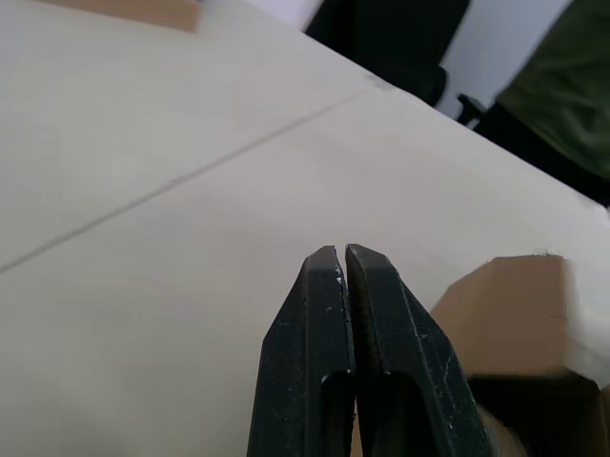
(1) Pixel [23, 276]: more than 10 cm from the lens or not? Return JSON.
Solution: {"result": true}
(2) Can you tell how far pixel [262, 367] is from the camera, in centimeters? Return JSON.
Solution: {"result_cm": 6.0}
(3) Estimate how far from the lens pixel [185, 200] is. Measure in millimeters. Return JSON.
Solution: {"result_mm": 234}
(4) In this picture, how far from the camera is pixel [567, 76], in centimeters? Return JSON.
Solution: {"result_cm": 86.4}
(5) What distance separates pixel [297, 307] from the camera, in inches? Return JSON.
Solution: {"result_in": 2.8}
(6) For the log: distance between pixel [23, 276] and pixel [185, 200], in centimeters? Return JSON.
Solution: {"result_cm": 9.5}
